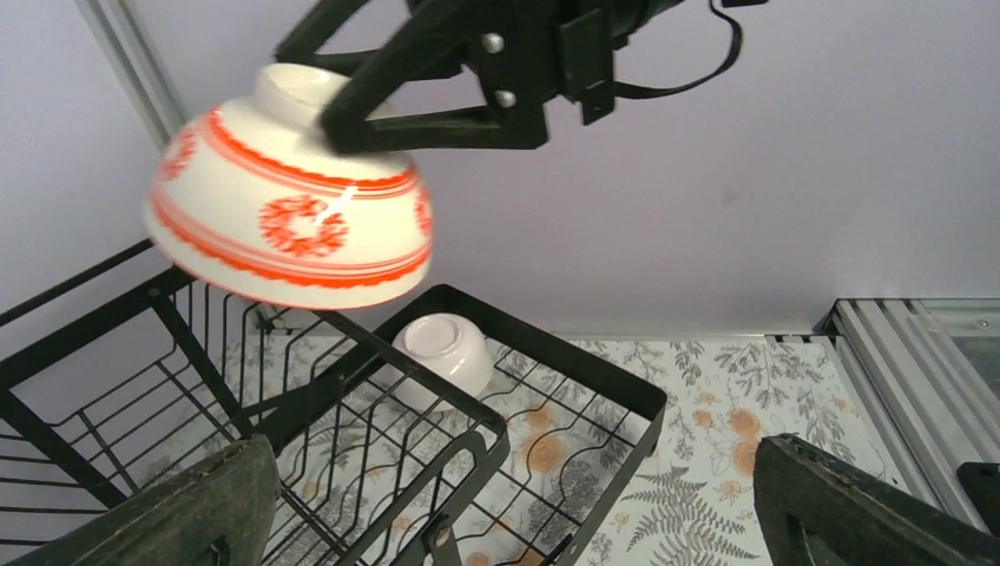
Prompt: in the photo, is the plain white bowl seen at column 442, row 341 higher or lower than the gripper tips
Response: higher

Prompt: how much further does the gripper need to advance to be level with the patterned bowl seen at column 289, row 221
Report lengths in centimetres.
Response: about 9cm

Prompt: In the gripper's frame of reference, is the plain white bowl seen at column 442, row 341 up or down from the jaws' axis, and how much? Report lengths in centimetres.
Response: 20cm down

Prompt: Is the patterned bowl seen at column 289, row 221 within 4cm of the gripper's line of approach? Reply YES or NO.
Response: NO

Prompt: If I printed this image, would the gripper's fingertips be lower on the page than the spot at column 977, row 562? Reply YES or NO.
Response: NO

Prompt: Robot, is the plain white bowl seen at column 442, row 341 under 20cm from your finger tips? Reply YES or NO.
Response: NO

